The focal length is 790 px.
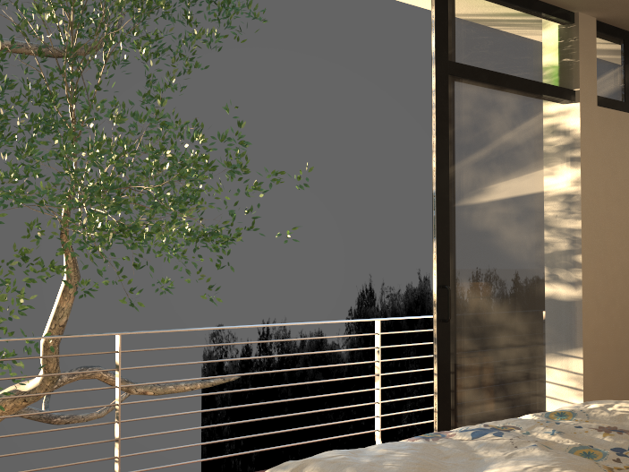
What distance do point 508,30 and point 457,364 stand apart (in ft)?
5.57

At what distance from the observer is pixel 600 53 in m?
4.46

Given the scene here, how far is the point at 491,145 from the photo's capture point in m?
3.87

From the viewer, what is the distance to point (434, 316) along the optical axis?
3.60 m

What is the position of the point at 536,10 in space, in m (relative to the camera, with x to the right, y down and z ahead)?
(1.16, -1.18, 4.11)

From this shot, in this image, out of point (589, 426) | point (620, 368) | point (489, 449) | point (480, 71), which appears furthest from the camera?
point (620, 368)

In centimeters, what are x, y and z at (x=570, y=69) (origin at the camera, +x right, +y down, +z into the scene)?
(140, -91, 428)

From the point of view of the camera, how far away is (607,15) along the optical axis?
4305 mm

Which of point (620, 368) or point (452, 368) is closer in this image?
point (452, 368)

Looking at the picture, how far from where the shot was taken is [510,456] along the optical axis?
2.01m

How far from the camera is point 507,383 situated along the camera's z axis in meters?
3.88

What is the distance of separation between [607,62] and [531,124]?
2.70 feet

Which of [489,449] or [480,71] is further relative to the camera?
[480,71]

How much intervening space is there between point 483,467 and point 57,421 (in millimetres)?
12196

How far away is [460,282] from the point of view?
370cm

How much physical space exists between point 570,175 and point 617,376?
3.86 feet

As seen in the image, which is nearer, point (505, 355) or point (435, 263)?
point (435, 263)

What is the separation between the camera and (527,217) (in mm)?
4018

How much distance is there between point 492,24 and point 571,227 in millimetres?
1167

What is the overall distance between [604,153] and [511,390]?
148 cm

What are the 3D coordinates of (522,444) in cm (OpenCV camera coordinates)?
(56, 56, 209)

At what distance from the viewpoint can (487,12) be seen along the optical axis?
3879mm

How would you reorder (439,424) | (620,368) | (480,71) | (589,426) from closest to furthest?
1. (589,426)
2. (439,424)
3. (480,71)
4. (620,368)
